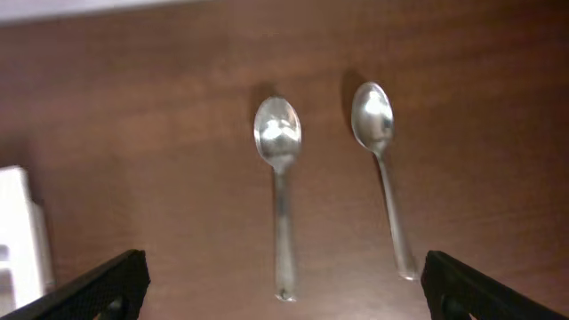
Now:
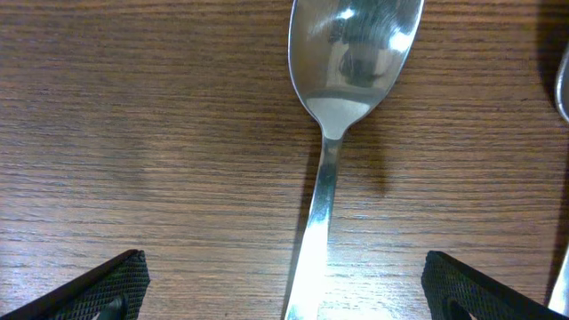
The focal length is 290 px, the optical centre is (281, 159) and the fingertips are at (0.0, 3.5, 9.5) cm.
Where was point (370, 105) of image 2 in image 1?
[290, 155]
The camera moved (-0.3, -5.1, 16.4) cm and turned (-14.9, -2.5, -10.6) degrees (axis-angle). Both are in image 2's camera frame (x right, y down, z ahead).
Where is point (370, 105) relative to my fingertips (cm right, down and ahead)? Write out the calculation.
In image 1: (290, 155)
Lens distortion: small
Corrected for the turn = (290, 155) rotated by (14.9, 2.5, 10.6) degrees = (311, 81)
Parallax in x = 311 − 370 = -59 px
Pixels from centre = 311 − 281 = 30 px
Depth = (focal length × move right − pixels from centre × move ahead) / parallax = (290 × (-0.3) − 30 × 16.4) / (-59) = (-87 − 492) / (-59) = -579 / (-59) = 9.8 cm
Right of the camera = (x − centre x) × depth / focal length = (370 − 281) × 9.8 / 290 = 3.0 cm
Down from the camera = (y − centre y) × depth / focal length = (105 − 159) × 9.8 / 290 = -1.8 cm
From the fingertips = (right, down, depth) − fingertips = (3.0, -1.8, 9.8) − (0.0, 3.5, 9.5) = (3.0, -5.3, 0.3) cm
Would the fingertips close on that exact spot? no
